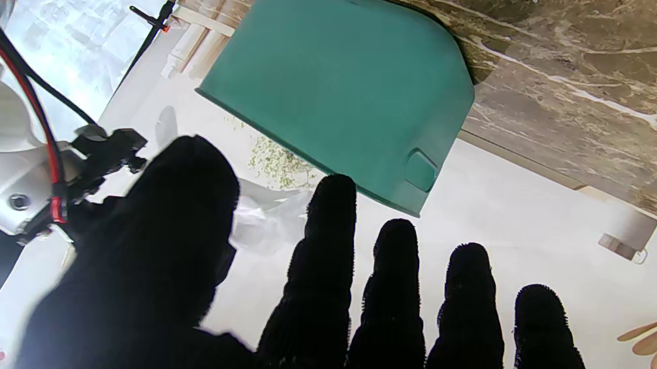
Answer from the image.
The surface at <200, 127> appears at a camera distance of 95.4 cm.
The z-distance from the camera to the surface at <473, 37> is 26.9 cm.
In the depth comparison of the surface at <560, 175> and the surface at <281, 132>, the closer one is the surface at <281, 132>.
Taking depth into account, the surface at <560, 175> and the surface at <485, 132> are 12.4 cm apart.
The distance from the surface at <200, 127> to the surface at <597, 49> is 90.0 cm.
